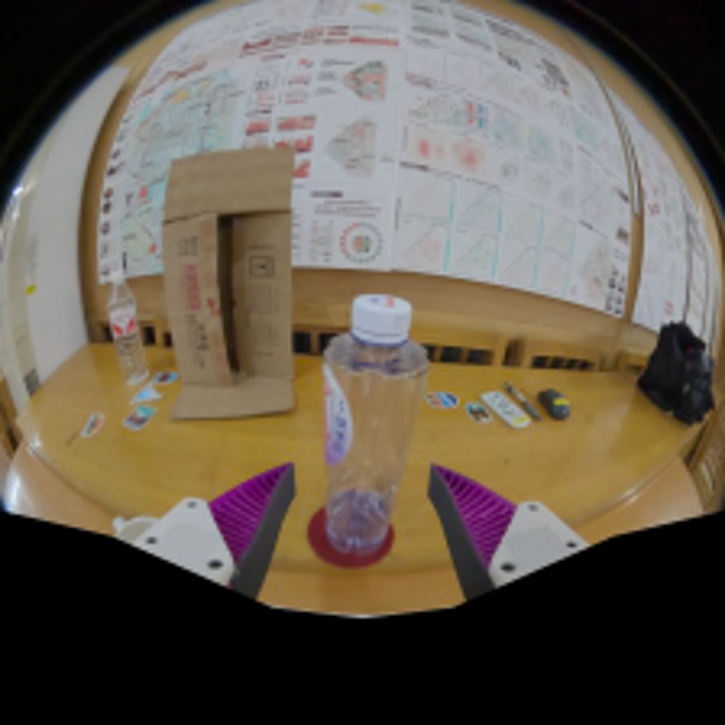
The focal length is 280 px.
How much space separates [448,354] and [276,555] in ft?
1.94

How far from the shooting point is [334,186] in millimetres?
495

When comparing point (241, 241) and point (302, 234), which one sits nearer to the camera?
point (241, 241)

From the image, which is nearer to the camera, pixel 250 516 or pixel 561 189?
pixel 250 516

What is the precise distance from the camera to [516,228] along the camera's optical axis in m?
0.54

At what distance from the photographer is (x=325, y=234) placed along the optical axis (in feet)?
1.77

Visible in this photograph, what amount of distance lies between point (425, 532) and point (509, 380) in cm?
44.7

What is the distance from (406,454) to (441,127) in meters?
0.64

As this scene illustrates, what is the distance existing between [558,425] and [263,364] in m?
0.57

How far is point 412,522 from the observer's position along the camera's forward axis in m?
0.27

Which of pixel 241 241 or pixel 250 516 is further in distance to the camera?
pixel 241 241

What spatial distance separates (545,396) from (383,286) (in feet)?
1.39

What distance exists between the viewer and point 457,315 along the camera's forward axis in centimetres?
64.5

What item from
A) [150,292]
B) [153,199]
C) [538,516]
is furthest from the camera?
[150,292]

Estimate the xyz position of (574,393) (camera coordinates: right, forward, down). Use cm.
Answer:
(52.5, 55.2, 7.9)

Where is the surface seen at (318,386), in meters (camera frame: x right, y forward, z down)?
(-0.080, 0.508, 0.046)

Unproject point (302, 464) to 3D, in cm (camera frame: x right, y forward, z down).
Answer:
(-7.7, 33.9, 13.1)

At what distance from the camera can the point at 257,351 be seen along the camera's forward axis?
0.49m

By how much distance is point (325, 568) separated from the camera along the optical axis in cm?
21.5

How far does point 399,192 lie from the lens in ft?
1.67

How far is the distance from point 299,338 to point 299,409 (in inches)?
10.45

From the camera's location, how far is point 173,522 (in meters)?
0.07

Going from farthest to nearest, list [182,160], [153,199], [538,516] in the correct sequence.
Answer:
[153,199] → [182,160] → [538,516]
